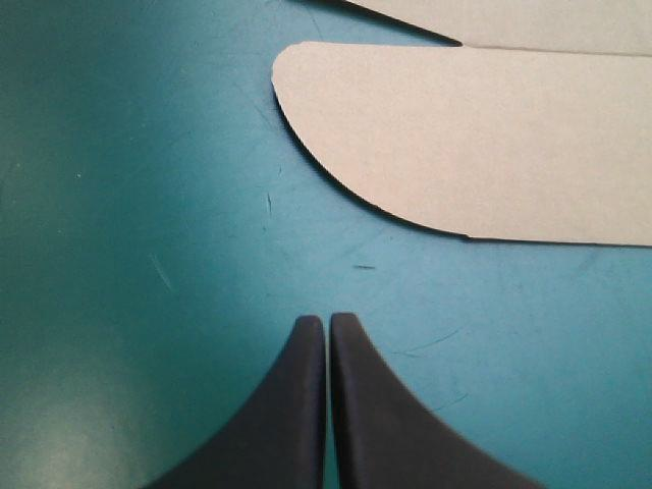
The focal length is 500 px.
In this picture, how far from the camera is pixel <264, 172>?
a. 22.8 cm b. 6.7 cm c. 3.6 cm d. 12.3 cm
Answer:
a
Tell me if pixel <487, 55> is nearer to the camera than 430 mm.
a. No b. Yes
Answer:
b
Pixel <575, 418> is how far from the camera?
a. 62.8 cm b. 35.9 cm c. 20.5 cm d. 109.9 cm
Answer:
c
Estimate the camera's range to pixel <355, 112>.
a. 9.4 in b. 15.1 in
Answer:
a
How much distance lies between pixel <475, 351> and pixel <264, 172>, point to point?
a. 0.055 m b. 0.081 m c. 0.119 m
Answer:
c
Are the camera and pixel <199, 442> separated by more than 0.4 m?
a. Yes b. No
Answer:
b
